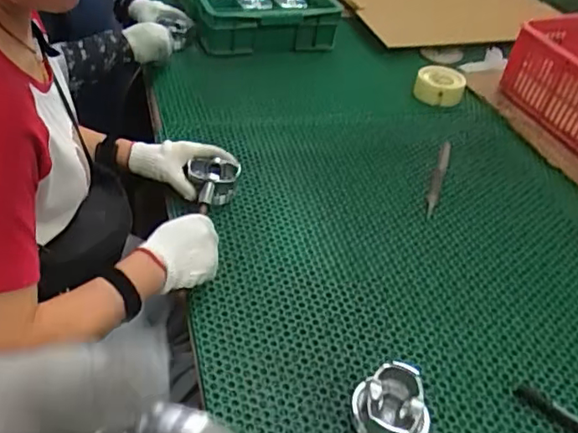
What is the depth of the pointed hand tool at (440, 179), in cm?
102.2
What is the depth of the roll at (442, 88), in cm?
122.5
